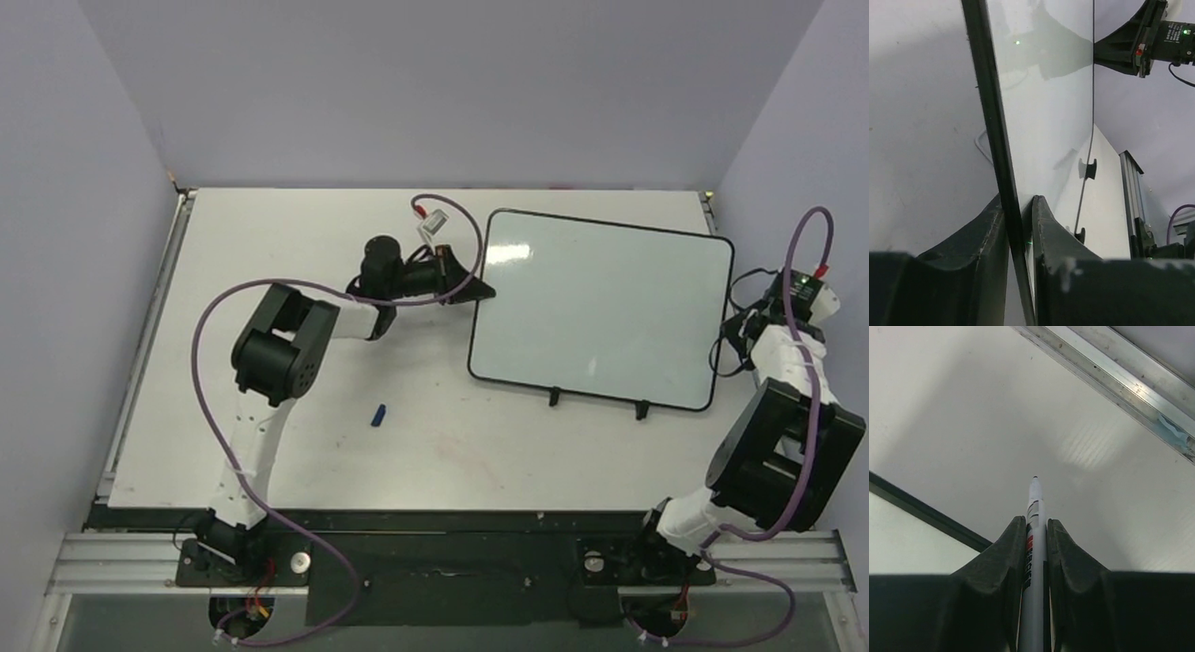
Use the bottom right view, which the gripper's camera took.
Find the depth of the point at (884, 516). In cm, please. The camera is 29.7 centimetres from the point at (884, 516).
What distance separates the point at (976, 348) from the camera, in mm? 233 millimetres or so.
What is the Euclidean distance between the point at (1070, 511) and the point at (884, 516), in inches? Just about 7.5 inches.
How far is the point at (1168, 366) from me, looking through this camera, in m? The camera is 0.220 metres from the point at (1168, 366).
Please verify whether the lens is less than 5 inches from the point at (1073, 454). no
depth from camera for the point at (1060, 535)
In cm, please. Roughly 11.5 centimetres from the viewpoint.
